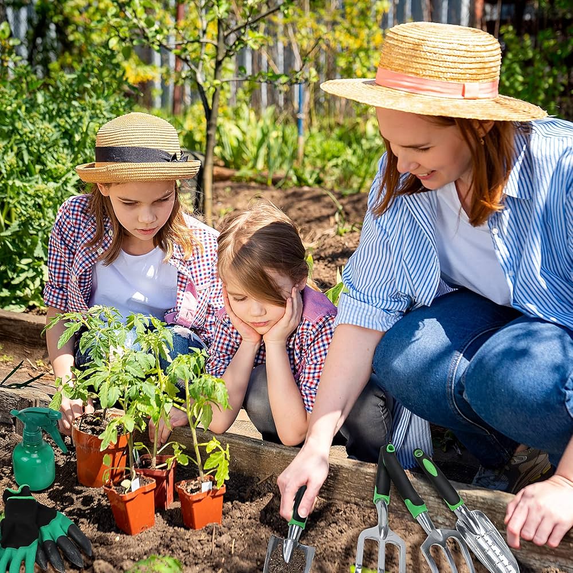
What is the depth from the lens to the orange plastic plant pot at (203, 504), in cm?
163.9
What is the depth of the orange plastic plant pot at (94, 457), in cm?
179.5
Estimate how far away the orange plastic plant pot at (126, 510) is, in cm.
162.7
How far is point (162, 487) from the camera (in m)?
1.72
